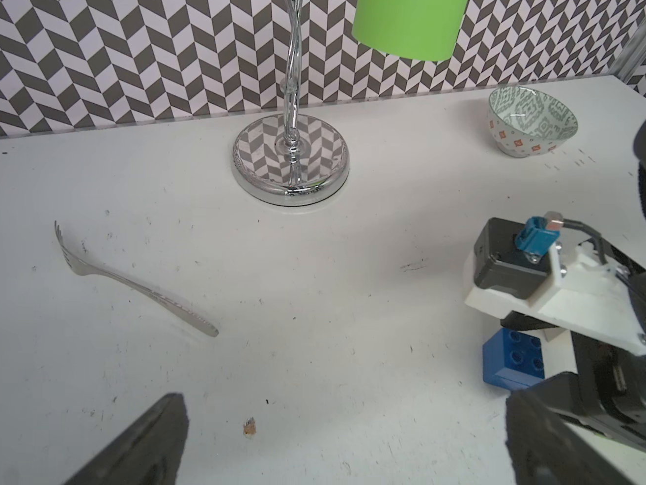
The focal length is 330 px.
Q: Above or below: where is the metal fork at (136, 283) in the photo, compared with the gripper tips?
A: above
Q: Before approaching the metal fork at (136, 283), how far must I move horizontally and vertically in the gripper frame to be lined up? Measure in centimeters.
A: 17.2 to the left and 10.3 down
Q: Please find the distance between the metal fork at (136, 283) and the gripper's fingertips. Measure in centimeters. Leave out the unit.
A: 26.6
